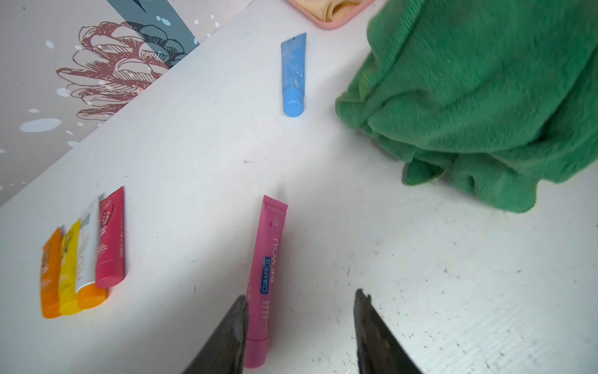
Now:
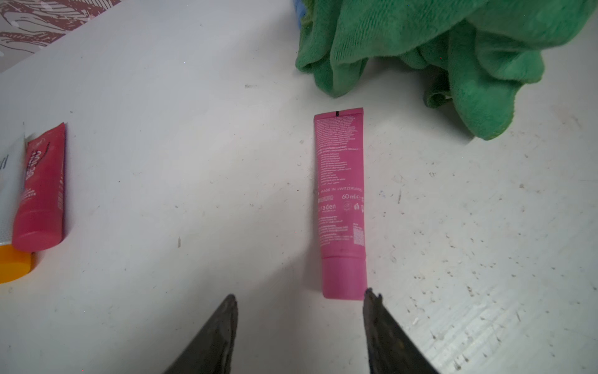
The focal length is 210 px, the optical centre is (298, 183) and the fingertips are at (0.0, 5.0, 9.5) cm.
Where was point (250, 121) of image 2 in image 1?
[246, 193]
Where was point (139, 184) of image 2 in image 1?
[170, 240]
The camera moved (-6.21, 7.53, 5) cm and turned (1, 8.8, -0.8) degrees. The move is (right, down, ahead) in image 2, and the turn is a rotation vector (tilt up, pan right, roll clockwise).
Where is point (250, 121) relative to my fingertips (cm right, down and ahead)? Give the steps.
Same point in image 1: (246, 193)
Lens distortion: small
Without the rotation = (246, 193) rotated by (-1, -8.8, 0.8) degrees = (210, 196)
Parallax in y = 196 - 121 = 75 px
Pixels from centre = 196 - 183 = 13 px
Depth = (focal length · move down - pixels from centre · move ahead) / parallax = (210 · 7.53 - 13 · 5) / 75 = (1581.3 - 65) / 75 = 1516.3 / 75 = 20.2 cm
Right of the camera ≈ -4.6 cm
Down from the camera ≈ -5.7 cm
Offset = (right, down, depth) - fingertips = (-4.6, -5.7, 20.2) - (0.0, 5.0, 9.5) = (-4.6, -10.7, 10.7) cm
If I closed now, would that point be between the fingertips? no
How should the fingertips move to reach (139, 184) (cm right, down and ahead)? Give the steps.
Same point in image 1: (170, 240)
Lens distortion: small, but non-square pixels can throw off triangulation
Estimated depth ≈ 20.9 cm
Right of the camera = (x - centre x) · depth / focal length = (139 - 298) · 20.9 / 210 = -15.8 cm
Down from the camera = (y - centre y) · depth / focal length = (184 - 183) · 20.9 / 210 = 0.1 cm
Offset = (right, down, depth) - fingertips = (-15.8, 0.1, 20.9) - (0.0, 5.0, 9.5) = (-15.8, -4.9, 11.4) cm
If I closed now, would that point be between the fingertips? no
